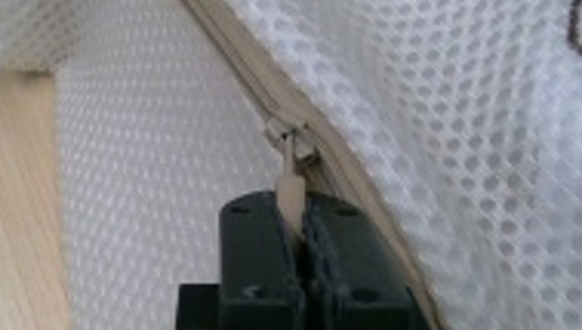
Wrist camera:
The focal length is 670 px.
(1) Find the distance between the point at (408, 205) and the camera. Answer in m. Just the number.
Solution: 0.092
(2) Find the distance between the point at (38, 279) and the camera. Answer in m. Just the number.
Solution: 0.157
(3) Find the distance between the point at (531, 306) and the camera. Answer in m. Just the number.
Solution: 0.100
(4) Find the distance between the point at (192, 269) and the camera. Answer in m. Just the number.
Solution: 0.130
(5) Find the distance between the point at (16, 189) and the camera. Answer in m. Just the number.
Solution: 0.172
